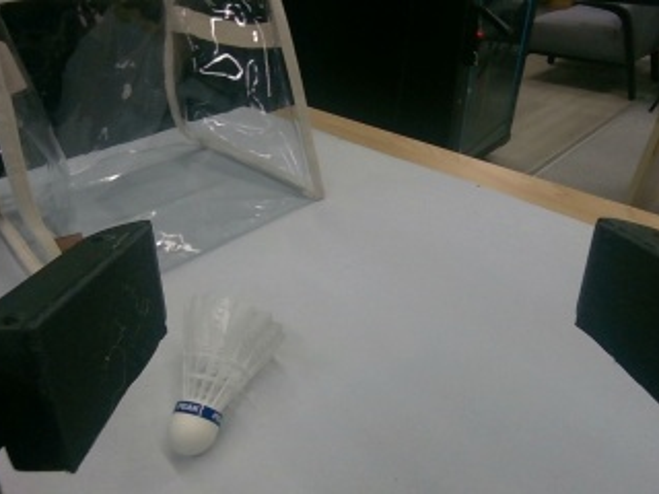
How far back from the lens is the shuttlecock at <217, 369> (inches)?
10 inches
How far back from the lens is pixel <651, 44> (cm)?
284 centimetres
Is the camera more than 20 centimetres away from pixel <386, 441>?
yep
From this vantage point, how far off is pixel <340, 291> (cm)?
34 centimetres
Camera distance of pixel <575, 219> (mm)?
410 millimetres
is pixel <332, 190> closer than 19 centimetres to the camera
nope
